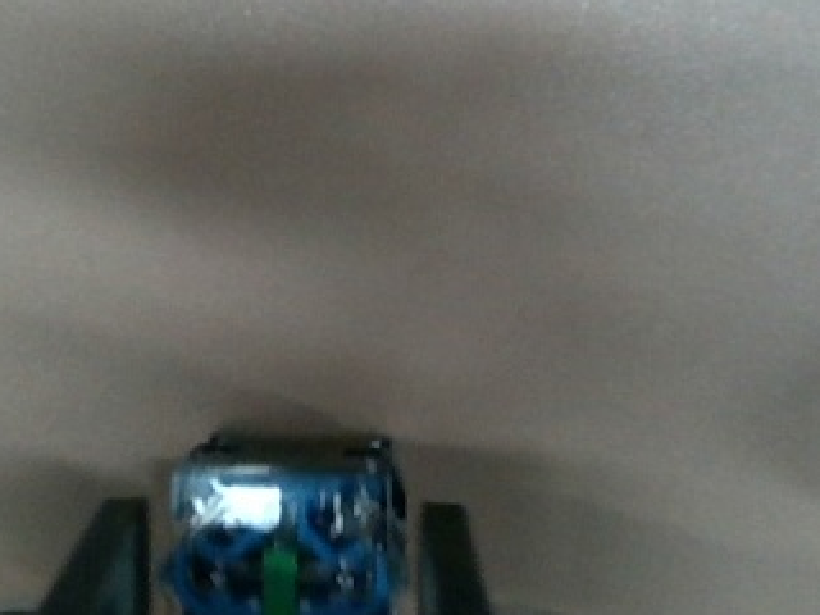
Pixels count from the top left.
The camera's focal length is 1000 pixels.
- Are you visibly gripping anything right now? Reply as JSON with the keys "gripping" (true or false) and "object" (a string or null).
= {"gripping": false, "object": null}
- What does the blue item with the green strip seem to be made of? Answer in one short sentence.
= It seems to be made of shiny plastic.
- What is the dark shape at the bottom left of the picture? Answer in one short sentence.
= It is one of your gripper's fingers.
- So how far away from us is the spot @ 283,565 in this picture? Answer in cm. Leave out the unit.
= 14.6
